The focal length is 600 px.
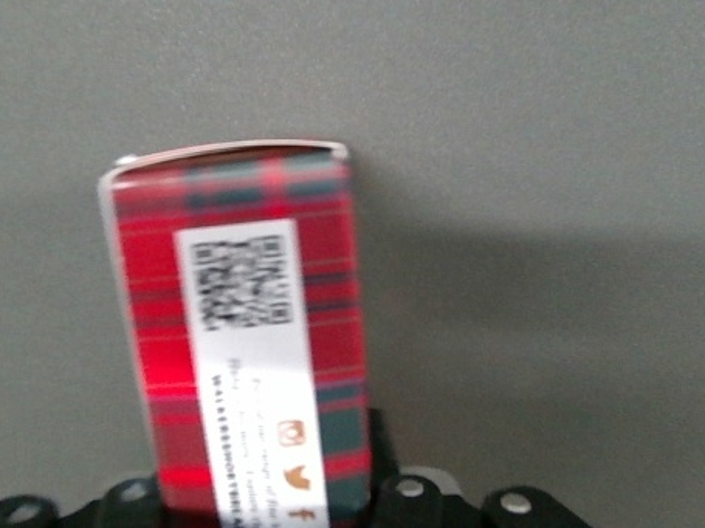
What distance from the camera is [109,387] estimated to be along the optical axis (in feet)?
0.705

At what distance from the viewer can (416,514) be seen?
109 mm

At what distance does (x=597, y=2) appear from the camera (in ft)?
0.595

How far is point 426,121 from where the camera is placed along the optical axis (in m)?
0.190

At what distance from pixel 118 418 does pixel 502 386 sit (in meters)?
0.138

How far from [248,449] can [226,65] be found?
4.93 inches

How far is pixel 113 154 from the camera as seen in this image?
0.637 ft

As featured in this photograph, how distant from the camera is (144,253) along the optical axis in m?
0.101

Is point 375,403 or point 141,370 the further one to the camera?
point 375,403

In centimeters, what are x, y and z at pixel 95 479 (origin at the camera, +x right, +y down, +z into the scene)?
(-9.7, 8.1, 22.4)

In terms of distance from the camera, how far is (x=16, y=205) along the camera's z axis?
0.652ft

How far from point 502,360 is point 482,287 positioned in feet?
0.089

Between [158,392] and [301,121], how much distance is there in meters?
0.109

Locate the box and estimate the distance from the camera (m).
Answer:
[244, 325], 0.104 m

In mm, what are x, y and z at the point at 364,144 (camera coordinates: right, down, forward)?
(4, -38, 192)

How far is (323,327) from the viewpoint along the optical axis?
104 mm

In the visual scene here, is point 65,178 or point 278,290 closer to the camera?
point 278,290

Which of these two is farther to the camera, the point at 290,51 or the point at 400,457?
the point at 400,457
